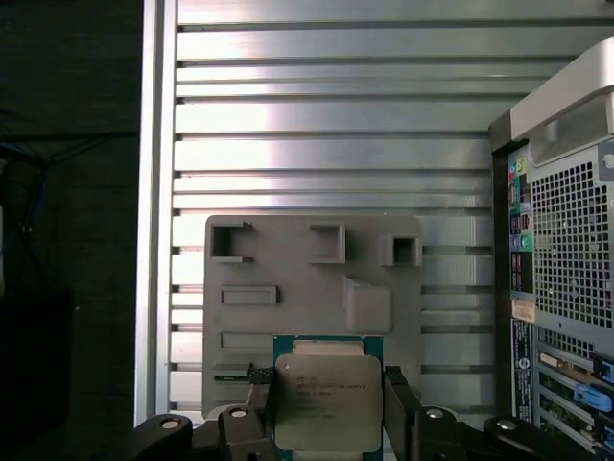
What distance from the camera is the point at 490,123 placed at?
39.1 cm

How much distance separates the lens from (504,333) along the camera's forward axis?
14.30 inches

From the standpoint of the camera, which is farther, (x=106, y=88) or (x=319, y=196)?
(x=106, y=88)

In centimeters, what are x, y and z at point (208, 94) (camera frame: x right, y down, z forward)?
(-10.3, -14.9, 40.5)

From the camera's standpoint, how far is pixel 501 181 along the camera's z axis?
368 mm

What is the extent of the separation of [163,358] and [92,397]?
106.9 cm

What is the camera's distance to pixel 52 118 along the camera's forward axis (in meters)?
1.30

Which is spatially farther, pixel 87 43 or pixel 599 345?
pixel 87 43

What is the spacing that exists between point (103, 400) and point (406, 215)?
4.115 feet

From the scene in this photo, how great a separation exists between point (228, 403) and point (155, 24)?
40.5cm

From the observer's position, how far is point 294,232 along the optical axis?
0.39 meters

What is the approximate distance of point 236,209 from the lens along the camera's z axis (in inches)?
15.68

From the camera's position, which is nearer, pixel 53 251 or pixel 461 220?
pixel 461 220

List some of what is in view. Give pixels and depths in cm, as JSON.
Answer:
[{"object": "grey fixture block", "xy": [312, 279], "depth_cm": 38.2}, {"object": "computer case", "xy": [566, 241], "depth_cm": 28.3}, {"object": "slatted metal worktop", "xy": [326, 96], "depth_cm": 39.9}, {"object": "cpu", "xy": [326, 408], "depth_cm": 15.0}]

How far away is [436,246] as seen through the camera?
38.7 cm

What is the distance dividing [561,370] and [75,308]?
4.426ft

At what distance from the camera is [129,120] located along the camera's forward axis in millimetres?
1286

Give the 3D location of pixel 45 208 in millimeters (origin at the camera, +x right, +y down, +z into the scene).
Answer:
(-876, -86, 1272)
